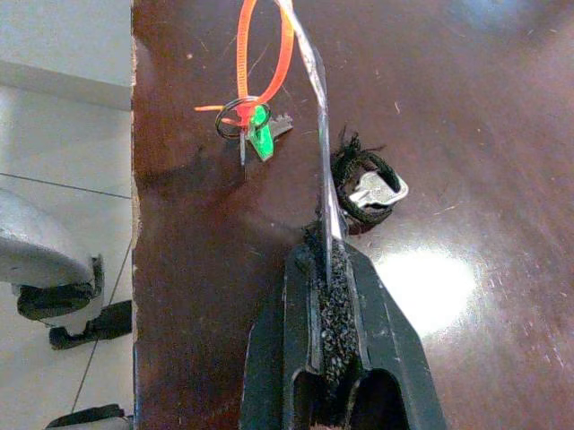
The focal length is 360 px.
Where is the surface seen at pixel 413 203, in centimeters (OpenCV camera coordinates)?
(5.4, -0.2, 15.4)

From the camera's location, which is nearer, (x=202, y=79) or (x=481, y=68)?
(x=202, y=79)

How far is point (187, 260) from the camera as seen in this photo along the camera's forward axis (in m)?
0.125

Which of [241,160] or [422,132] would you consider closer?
[241,160]

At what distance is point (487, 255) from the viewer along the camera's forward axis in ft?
0.491

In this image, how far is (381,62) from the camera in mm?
197

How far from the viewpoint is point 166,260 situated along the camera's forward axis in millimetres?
124

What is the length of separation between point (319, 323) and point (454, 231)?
0.344 ft

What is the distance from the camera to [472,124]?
7.44 inches

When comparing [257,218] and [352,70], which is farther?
[352,70]

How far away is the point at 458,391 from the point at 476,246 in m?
0.059

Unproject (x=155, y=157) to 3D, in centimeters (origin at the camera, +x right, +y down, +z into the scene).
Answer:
(-5.0, -2.0, 14.1)

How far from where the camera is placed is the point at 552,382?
0.129 m

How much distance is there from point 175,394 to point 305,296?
0.060 meters

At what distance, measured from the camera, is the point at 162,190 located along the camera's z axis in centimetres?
13.6

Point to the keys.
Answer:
[255, 124]

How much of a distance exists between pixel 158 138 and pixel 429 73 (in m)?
0.150

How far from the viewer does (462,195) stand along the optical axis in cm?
16.3
